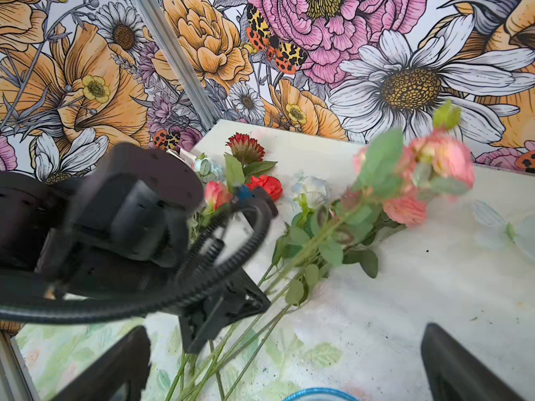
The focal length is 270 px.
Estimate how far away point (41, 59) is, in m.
0.555
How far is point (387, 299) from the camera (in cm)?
40.3
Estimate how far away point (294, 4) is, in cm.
50.3
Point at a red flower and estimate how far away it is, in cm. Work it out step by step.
Location: (246, 147)
Edges: (233, 136), (258, 161)
Size in the image = √((258 − 233)² + (161 − 136)²) = 35 px
True size ≈ 8.3 cm
Depth = focal length × true size ÷ size in the image = 270 × 8.3 ÷ 35 = 64.0 cm
